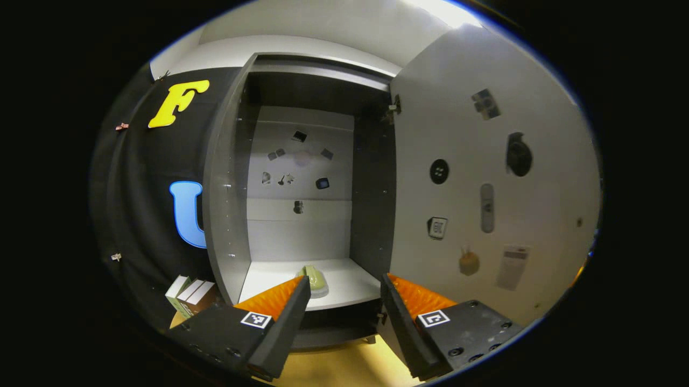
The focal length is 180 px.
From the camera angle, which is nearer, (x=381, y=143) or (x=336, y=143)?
(x=381, y=143)

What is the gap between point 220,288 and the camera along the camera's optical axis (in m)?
0.209

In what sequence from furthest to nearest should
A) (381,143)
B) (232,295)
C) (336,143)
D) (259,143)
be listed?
1. (336,143)
2. (259,143)
3. (381,143)
4. (232,295)

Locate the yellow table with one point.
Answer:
(344, 365)

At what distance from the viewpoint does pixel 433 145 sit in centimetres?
25.3

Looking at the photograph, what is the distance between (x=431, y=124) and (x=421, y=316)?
308 millimetres

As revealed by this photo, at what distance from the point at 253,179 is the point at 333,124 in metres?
0.368

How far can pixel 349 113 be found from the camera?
57.8cm

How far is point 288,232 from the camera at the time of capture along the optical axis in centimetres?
53.5

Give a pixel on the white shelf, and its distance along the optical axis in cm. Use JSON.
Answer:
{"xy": [350, 279], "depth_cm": 42.9}

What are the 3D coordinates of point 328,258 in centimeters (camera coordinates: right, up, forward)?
(-5.4, -26.0, 58.6)

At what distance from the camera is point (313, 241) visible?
1.851ft

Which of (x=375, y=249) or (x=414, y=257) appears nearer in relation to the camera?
(x=414, y=257)

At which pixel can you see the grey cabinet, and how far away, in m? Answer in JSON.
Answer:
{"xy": [220, 215], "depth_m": 0.255}

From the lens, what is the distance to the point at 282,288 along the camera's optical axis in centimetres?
11.6

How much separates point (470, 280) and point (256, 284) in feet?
1.496

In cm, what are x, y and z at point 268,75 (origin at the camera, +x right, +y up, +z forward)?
(-17.8, 32.4, 28.3)

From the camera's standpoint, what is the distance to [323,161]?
0.585m

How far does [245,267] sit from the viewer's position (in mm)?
392

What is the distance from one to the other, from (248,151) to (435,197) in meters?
0.520
